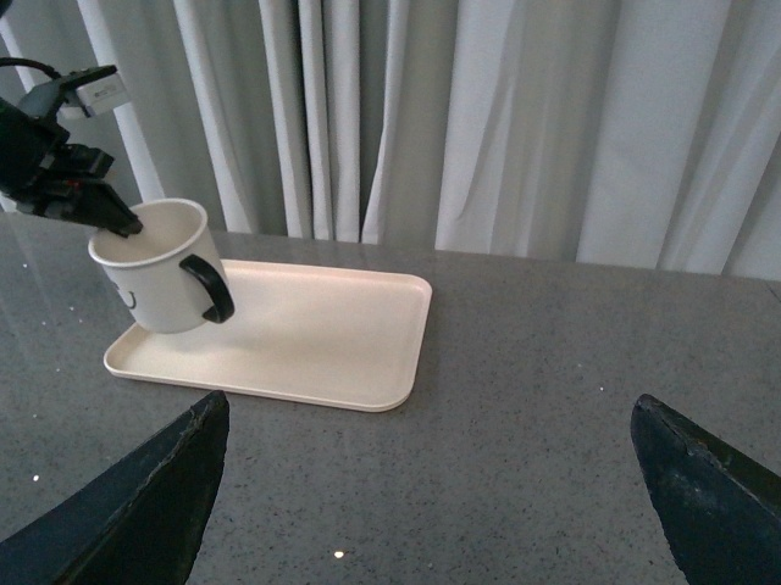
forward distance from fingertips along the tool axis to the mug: 280 millimeters
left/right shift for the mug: 194 millimeters to the left
